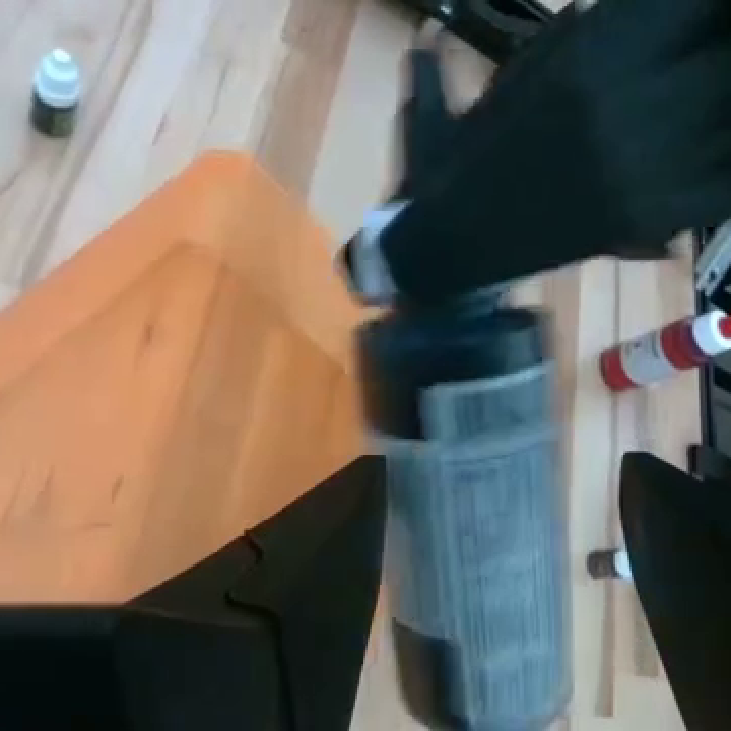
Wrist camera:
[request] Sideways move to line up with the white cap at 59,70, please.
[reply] Left by 18.7 cm
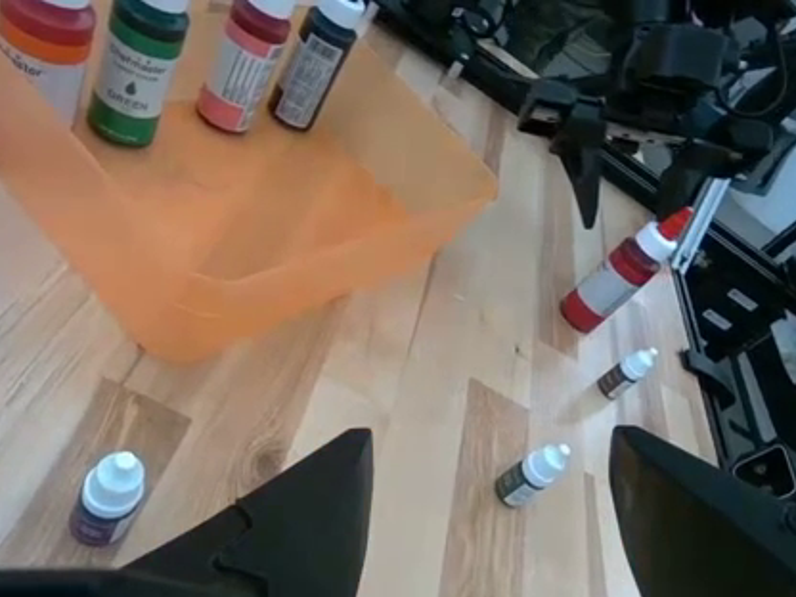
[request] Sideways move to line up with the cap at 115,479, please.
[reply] Left by 11.5 cm
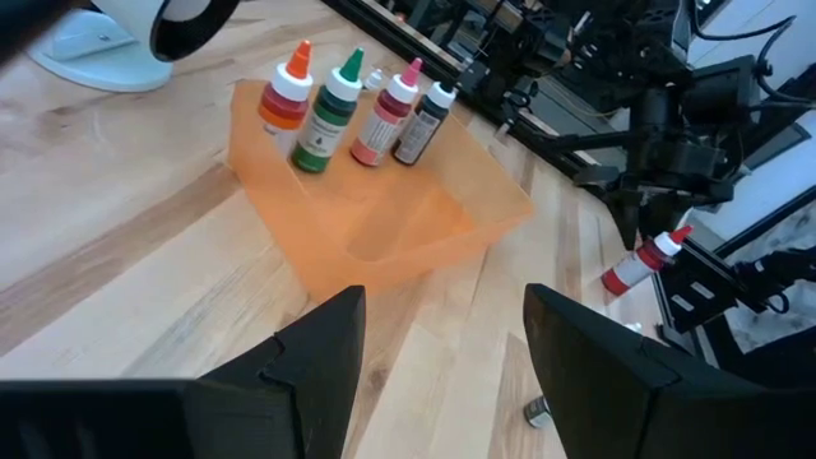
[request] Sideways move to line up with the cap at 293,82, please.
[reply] Left by 9.5 cm
